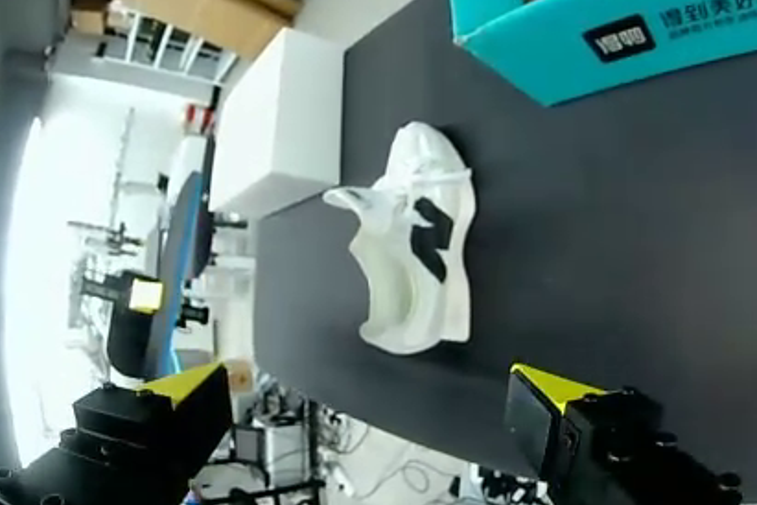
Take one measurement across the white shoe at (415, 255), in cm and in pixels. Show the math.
Real span: about 24.1 cm
Edge pixels: (389, 156), (439, 341)
Span in pixels = sqrt((439 - 389)^2 + (341 - 156)^2) = 192 px
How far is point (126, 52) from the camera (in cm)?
394.6
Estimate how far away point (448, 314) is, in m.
0.436
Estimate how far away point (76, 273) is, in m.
1.364
